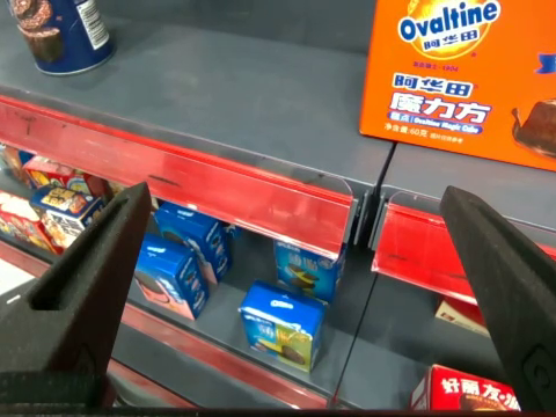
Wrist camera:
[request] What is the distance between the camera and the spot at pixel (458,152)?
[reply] 222 millimetres, roughly.
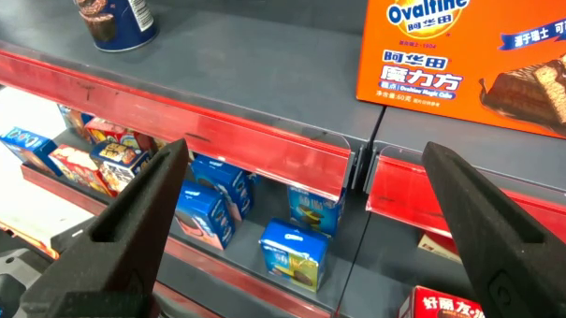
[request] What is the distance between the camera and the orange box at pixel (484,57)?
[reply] 180 millimetres, roughly.
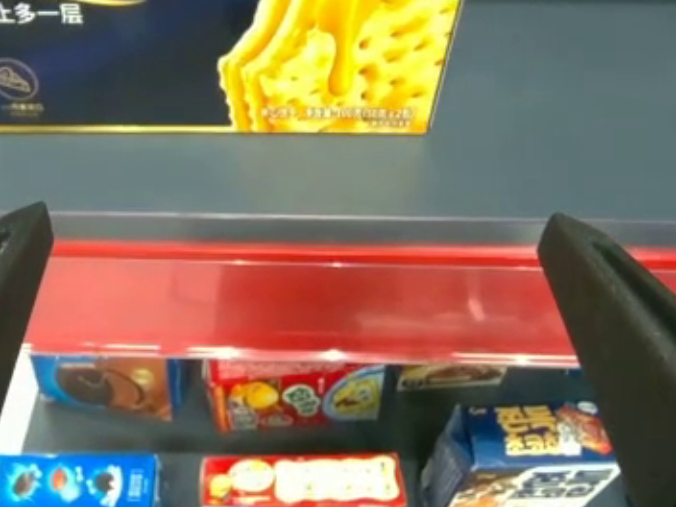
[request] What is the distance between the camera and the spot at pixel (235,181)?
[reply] 211 millimetres, roughly.
